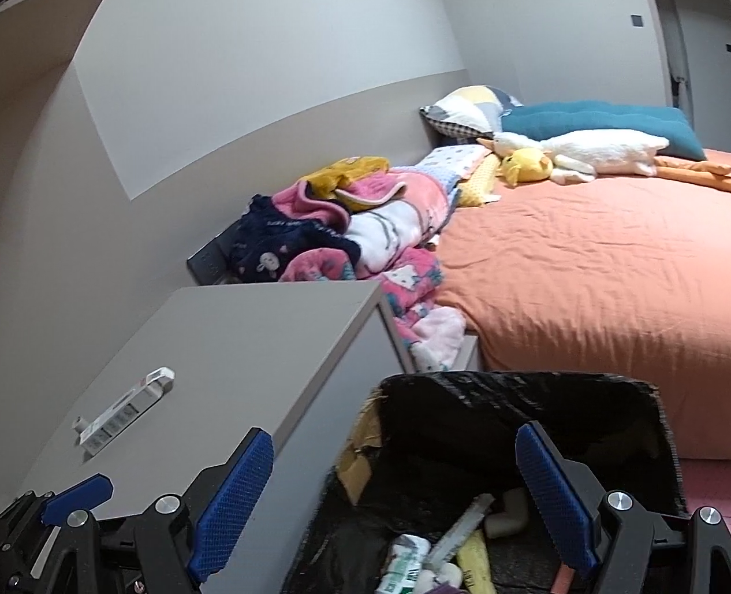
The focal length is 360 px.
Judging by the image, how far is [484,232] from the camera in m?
1.004

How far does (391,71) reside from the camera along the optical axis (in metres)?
1.363

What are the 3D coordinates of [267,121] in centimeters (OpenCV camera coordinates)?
(-26.7, -47.3, 84.5)

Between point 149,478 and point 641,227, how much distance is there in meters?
1.179

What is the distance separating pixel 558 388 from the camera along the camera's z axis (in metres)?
0.312

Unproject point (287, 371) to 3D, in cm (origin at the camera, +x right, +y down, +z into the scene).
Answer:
(-7.5, 7.0, 33.0)

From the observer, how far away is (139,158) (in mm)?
573

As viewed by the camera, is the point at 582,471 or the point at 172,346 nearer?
the point at 582,471

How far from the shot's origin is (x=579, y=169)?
1126mm

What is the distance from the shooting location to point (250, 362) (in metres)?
0.365

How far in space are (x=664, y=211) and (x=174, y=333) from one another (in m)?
1.300

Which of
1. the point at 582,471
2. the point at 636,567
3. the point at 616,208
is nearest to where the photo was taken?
the point at 636,567

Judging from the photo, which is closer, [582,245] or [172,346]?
[172,346]

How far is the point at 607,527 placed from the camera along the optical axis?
2.14 inches

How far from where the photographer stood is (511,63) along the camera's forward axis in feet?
6.732

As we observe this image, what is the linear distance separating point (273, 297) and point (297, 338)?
0.120 metres

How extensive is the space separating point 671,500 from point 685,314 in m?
0.561

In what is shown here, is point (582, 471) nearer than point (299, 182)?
Yes

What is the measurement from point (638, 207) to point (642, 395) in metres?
0.933

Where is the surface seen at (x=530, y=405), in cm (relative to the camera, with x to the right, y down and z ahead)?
(17.1, 11.1, 32.8)

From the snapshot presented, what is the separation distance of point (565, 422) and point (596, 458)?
0.082 metres

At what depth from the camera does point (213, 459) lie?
265 millimetres

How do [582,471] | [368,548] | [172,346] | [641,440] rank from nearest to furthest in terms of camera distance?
[582,471]
[641,440]
[368,548]
[172,346]
